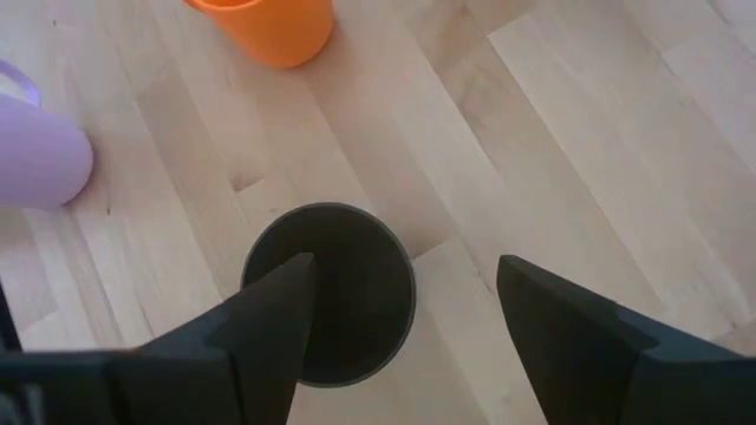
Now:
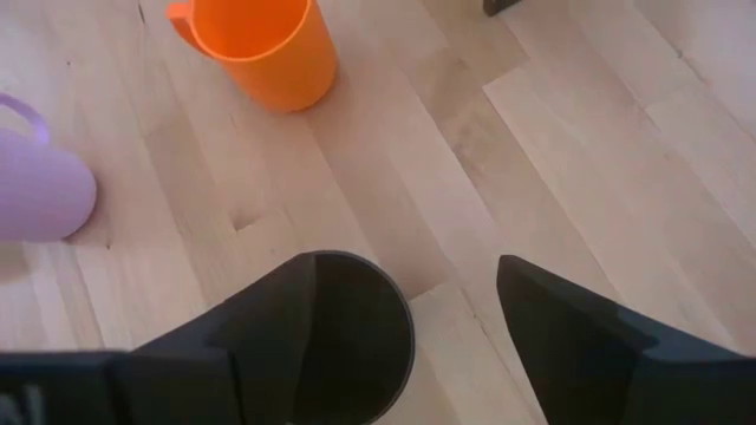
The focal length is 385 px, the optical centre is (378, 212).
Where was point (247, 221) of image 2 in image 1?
[247, 182]
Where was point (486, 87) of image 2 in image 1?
[491, 36]
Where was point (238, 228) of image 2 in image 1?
[237, 190]
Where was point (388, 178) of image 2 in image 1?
[389, 135]
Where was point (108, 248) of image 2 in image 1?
[108, 213]
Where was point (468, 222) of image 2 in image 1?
[472, 178]
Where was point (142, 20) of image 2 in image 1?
out of view
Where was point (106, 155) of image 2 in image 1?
[100, 118]
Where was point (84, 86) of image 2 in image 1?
[72, 46]
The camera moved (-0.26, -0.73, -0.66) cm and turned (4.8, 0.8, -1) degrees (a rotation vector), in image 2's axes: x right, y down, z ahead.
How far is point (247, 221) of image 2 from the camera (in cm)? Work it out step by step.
Match in image 1: (247, 182)
Lens distortion: small
Without the rotation = (247, 182) rotated by (-4.8, -0.8, 1) degrees = (242, 212)
Shift in y = 212 - 221 = -9 px, too small to triangulate
Depth ≈ 31.3 cm
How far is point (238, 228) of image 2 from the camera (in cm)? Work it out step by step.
Match in image 1: (237, 190)
Lens distortion: small
Without the rotation = (237, 190) rotated by (-4.8, -0.8, 1) degrees = (231, 220)
Shift in y = 220 - 228 = -8 px, too small to triangulate
Depth ≈ 31.3 cm
